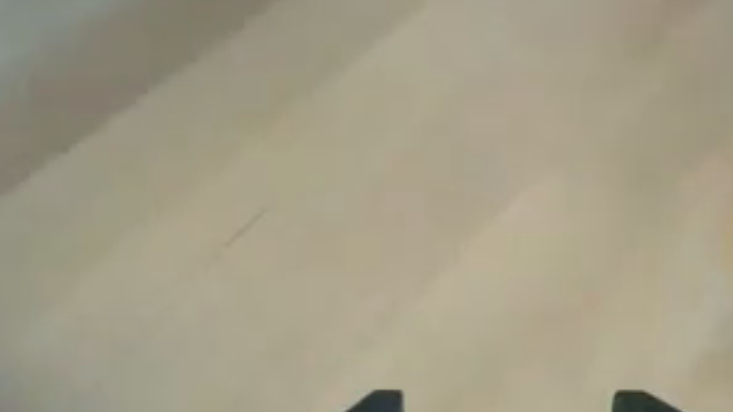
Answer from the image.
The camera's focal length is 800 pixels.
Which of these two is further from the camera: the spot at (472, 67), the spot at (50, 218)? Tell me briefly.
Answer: The spot at (472, 67) is deeper.
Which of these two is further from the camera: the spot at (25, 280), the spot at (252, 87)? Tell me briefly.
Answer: The spot at (252, 87) is deeper.
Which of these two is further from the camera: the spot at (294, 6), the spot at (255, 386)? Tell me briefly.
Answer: The spot at (294, 6) is deeper.
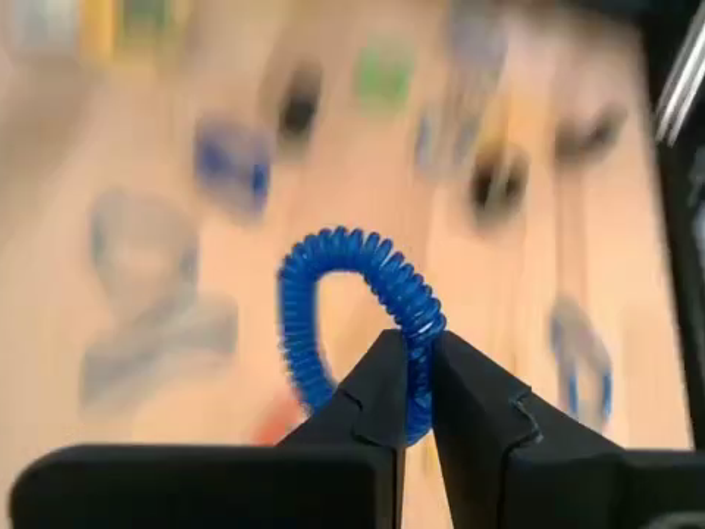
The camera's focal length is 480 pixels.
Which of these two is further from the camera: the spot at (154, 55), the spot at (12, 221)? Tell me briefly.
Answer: The spot at (154, 55) is deeper.
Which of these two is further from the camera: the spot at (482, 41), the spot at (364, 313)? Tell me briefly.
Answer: The spot at (482, 41) is deeper.
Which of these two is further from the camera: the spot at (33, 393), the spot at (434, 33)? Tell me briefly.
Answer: The spot at (434, 33) is deeper.
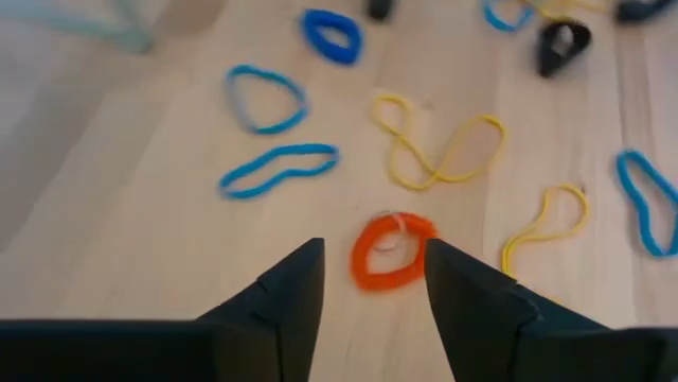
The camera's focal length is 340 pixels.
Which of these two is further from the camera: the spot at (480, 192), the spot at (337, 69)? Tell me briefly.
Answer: The spot at (337, 69) is deeper.
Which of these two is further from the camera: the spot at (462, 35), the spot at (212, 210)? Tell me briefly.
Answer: The spot at (462, 35) is deeper.
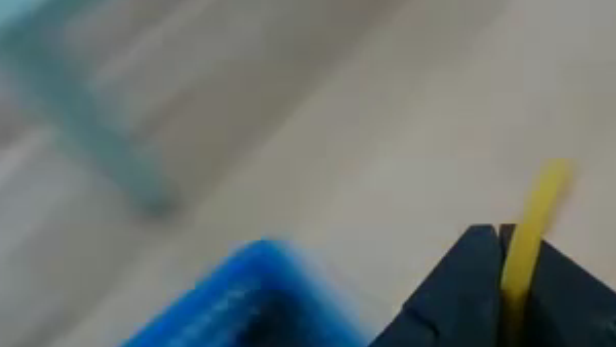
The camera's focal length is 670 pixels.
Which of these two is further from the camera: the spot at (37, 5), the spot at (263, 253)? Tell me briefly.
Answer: The spot at (263, 253) is deeper.
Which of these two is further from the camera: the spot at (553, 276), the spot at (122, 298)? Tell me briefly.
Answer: The spot at (122, 298) is deeper.
